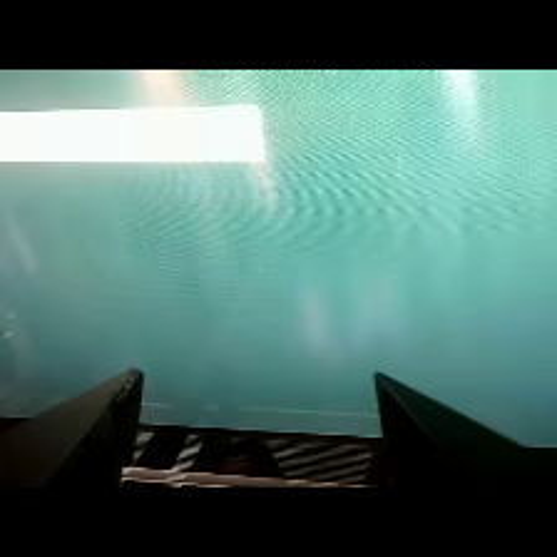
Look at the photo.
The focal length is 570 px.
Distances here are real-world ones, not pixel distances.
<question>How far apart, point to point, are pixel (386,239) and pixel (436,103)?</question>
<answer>0.070 meters.</answer>
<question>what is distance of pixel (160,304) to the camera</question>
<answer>0.343 meters.</answer>
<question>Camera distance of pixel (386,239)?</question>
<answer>0.300 meters.</answer>
